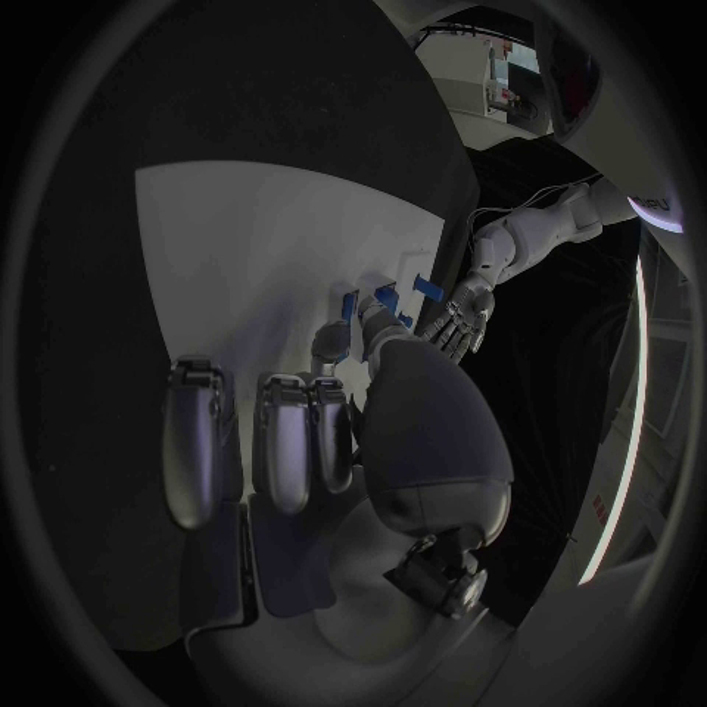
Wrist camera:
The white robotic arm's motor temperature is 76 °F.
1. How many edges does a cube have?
12 edges
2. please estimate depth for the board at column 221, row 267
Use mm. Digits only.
84
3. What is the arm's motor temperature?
76 °F
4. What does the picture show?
A dim fisheye view from a robot's wrist shows its metallic fingers near small blue pieces on a pale surface, with another robotic hand close by.
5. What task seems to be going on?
Handling small blue pieces
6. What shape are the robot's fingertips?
Rounded and elongated
